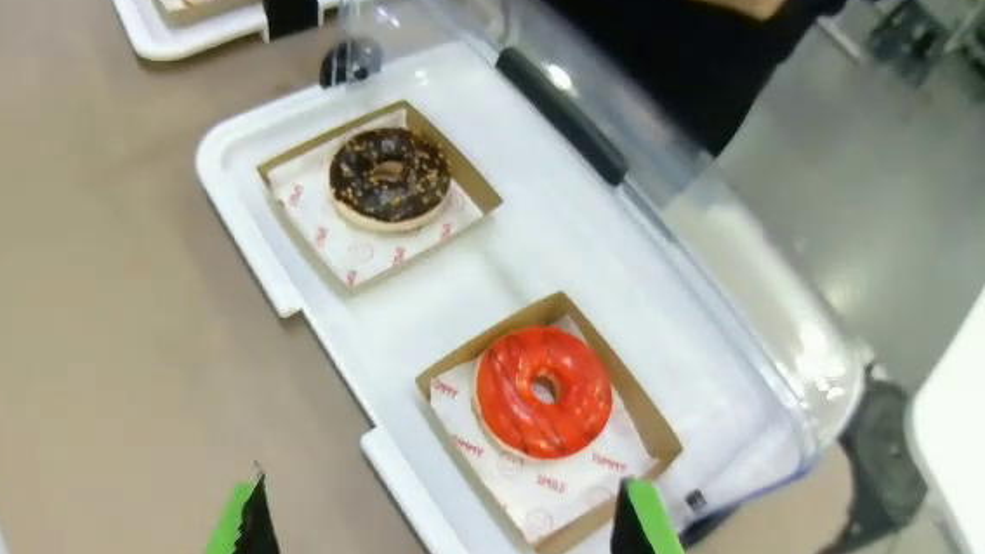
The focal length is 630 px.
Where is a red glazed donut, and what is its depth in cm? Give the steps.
Location: (523, 360)
Edge pixels: (475, 393), (612, 393)
Size in the image = 612 − 475 = 137 px
Real size ≈ 9.2 cm
Depth = focal length × real size ÷ size in the image = 630 × 9.2 ÷ 137 = 42.3 cm
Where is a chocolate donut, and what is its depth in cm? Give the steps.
Location: (388, 176)
Edge pixels: (330, 178), (450, 178)
Size in the image = 450 − 330 = 120 px
Real size ≈ 9.1 cm
Depth = focal length × real size ÷ size in the image = 630 × 9.1 ÷ 120 = 47.8 cm
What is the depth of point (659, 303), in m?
0.48
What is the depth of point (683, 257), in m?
0.27
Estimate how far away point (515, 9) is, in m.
0.36
